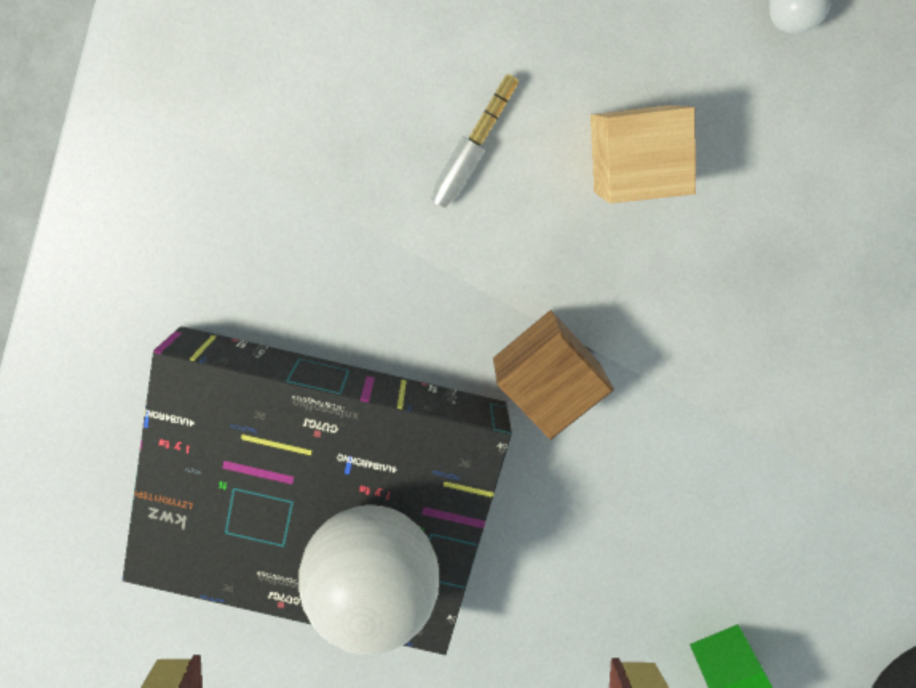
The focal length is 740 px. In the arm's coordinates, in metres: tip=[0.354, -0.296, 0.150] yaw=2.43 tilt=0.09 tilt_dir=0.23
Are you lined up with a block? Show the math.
Block: at (551, 375)
Going straight down, the gripper lands at: (432, 315)
Offset right in the picture ≈ 0.050 m
Offset up in the picture ≈ -0.014 m
Picture right, in the arm's axes = (cos(yaw), sin(yaw)) = (cos(2.43), sin(2.43)) = (-0.757, 0.653)
Picture up, in the arm's axes = (-sin(yaw), cos(yaw)) = (-0.653, -0.757)
Move = offset right × picture right + offset up × picture up = 0.050 × (-0.757, 0.653) + (-0.014) × (-0.653, -0.757) = (-0.029, 0.043) m
Goal = tip + move = (0.354, -0.296) + (-0.029, 0.043) = (0.325, -0.253) m
Length of the move = √((-0.029)² + 0.043²) = 0.052 m
Lined up (within 0.02 m)? 0.052 ≥ 0.02, so no
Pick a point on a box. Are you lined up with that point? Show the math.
Box: at (296, 465)
Going straight down, the gripper lands at: (432, 315)
Offset right in the picture ≈ -0.057 m
Offset up in the picture ≈ -0.058 m
Picture right, in the arm's axes = (cos(yaw), sin(yaw)) = (cos(2.43), sin(2.43)) = (-0.757, 0.653)
Picture up, in the arm's axes = (-sin(yaw), cos(yaw)) = (-0.653, -0.757)
Move = offset right × picture right + offset up × picture up = -0.057 × (-0.757, 0.653) + (-0.058) × (-0.653, -0.757) = (0.081, 0.007) m
Goal = tip + move = (0.354, -0.296) + (0.081, 0.007) = (0.435, -0.289) m
Length of the move = √(0.081² + 0.007²) = 0.081 m
Lined up (within 0.02 m)? 0.081 ≥ 0.02, so no
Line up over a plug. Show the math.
Plug: at (471, 147)
Going straight down, the gripper lands at: (432, 315)
Offset right in the picture ≈ 0.016 m
Offset up in the picture ≈ 0.075 m
Picture right, in the arm's axes = (cos(yaw), sin(yaw)) = (cos(2.43), sin(2.43)) = (-0.757, 0.653)
Picture up, in the arm's axes = (-sin(yaw), cos(yaw)) = (-0.653, -0.757)
Move = offset right × picture right + offset up × picture up = 0.016 × (-0.757, 0.653) + 0.075 × (-0.653, -0.757) = (-0.061, -0.046) m
Goal = tip + move = (0.354, -0.296) + (-0.061, -0.046) = (0.293, -0.342) m
Length of the move = √((-0.061)² + (-0.046)²) = 0.076 m
Lined up already (within 0.02 m)? 0.076 ≥ 0.02, so no
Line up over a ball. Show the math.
Ball: at (369, 580)
Going straight down, the gripper lands at: (432, 315)
Offset right in the picture ≈ -0.020 m
Offset up in the picture ≈ -0.076 m
Picture right, in the arm's axes = (cos(yaw), sin(yaw)) = (cos(2.43), sin(2.43)) = (-0.757, 0.653)
Picture up, in the arm's axes = (-sin(yaw), cos(yaw)) = (-0.653, -0.757)
Move = offset right × picture right + offset up × picture up = -0.020 × (-0.757, 0.653) + (-0.076) × (-0.653, -0.757) = (0.065, 0.044) m
Goal = tip + move = (0.354, -0.296) + (0.065, 0.044) = (0.419, -0.252) m
Length of the move = √(0.065² + 0.044²) = 0.078 m
Lined up already (within 0.02 m)? 0.078 ≥ 0.02, so no
